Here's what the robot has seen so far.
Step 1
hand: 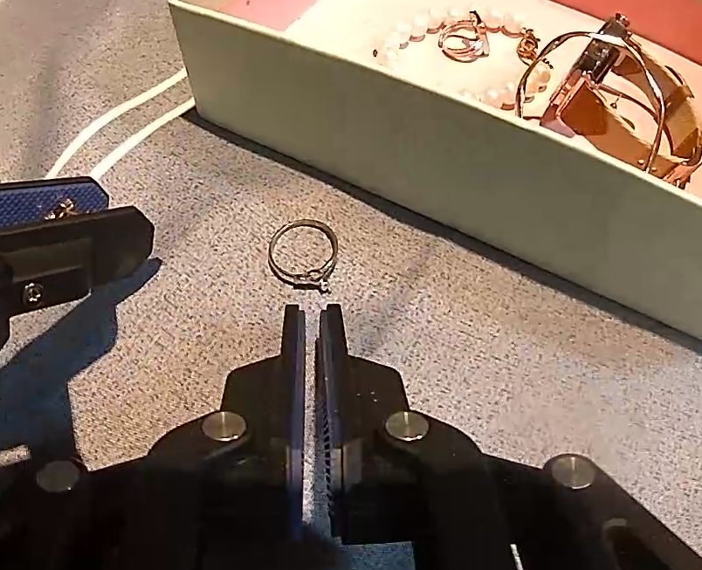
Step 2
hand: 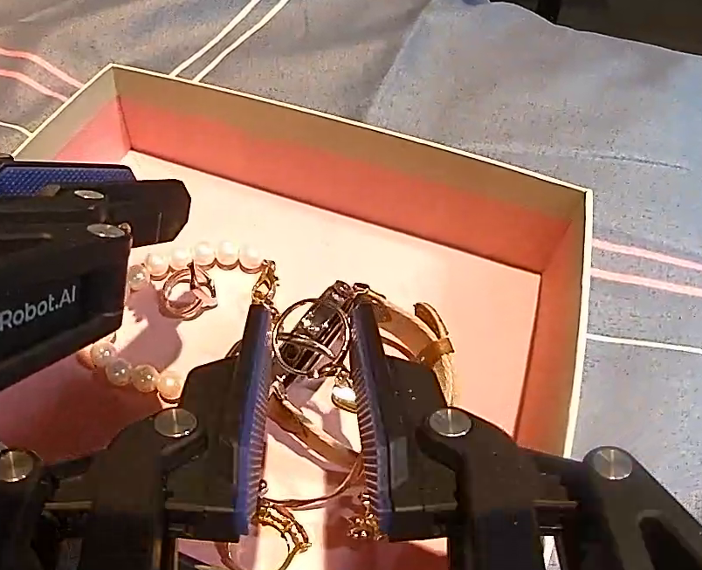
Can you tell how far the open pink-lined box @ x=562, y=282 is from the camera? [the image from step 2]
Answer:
About 17.2 centimetres from the camera.
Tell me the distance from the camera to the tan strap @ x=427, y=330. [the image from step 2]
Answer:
The depth is 17.2 centimetres.
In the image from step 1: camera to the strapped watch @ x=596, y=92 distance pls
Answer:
Its depth is about 14.8 centimetres.
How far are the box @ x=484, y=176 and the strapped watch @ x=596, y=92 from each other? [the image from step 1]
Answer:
My estimate is 5.7 centimetres.
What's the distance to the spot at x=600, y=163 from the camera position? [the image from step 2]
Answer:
About 23.9 centimetres.
